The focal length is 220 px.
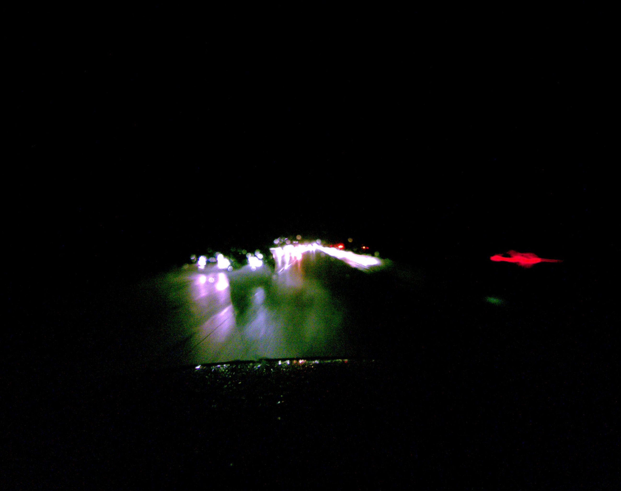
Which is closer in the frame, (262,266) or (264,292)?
(264,292)

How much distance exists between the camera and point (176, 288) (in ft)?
31.0

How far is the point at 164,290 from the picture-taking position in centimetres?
909

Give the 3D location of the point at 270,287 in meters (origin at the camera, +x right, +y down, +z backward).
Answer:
(-1.67, 1.63, -8.93)

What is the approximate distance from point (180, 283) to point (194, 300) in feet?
14.3

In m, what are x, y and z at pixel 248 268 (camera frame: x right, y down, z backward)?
(-2.91, 0.94, -9.98)

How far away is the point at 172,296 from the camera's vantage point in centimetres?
792

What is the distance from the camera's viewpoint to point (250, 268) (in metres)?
10.0

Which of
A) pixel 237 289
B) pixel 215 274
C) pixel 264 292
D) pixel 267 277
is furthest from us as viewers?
pixel 215 274

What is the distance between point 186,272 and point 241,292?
9650 millimetres

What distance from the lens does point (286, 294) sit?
760 cm

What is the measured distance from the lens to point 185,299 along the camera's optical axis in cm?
741

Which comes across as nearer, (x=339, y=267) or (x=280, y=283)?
(x=280, y=283)

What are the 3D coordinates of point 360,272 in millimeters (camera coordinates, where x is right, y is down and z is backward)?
(2842, 1414, -12733)

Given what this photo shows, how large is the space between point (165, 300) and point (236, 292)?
2268 mm

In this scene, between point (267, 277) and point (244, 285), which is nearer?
point (244, 285)

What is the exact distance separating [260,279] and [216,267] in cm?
529

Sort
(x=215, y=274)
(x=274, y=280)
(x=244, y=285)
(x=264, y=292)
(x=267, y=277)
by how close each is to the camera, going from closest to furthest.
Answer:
(x=264, y=292) → (x=244, y=285) → (x=274, y=280) → (x=267, y=277) → (x=215, y=274)

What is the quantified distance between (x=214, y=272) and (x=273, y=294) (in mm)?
8825

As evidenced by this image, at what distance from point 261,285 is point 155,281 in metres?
6.70

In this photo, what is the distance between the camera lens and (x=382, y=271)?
361 inches

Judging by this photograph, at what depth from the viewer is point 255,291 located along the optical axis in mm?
8332

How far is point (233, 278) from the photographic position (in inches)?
387
